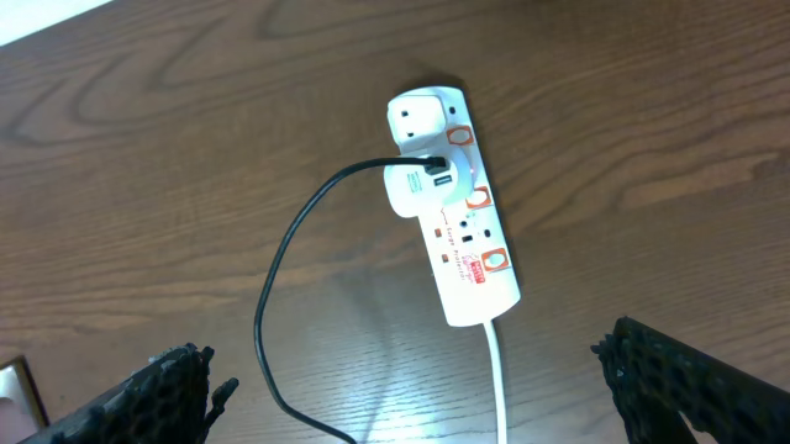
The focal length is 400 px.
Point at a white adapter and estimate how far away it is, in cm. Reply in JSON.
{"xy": [446, 196], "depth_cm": 30.8}
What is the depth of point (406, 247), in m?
0.373
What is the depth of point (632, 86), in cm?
34.0
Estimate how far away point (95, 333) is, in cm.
43.7
